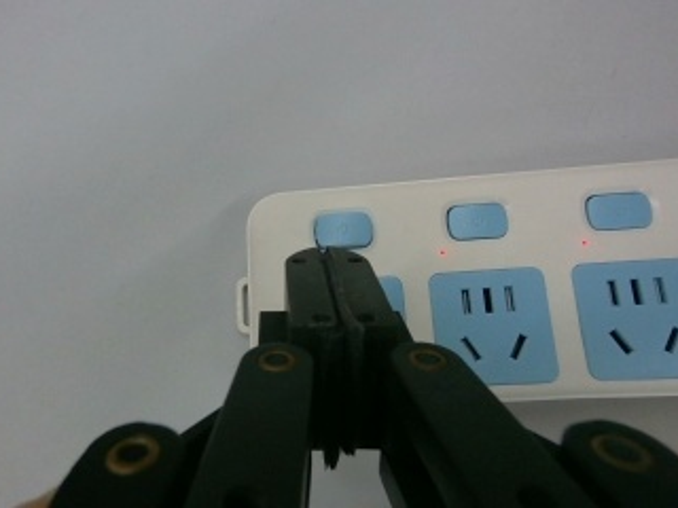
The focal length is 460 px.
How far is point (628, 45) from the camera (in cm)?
18.4
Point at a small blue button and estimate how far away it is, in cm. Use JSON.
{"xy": [617, 210], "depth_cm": 14.1}
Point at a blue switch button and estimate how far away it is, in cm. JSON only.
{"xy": [344, 227], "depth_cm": 15.1}
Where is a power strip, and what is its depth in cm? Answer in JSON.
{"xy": [558, 269], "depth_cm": 13.9}
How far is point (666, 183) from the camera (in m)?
0.141
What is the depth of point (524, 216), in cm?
14.4
